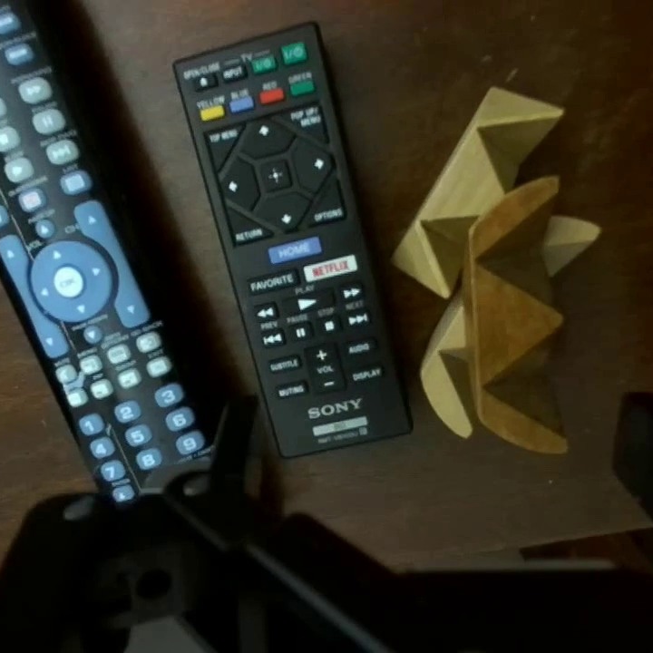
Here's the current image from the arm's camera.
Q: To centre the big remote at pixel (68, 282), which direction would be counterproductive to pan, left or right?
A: Right
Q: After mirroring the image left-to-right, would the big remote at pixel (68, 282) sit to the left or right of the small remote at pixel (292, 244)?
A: Right
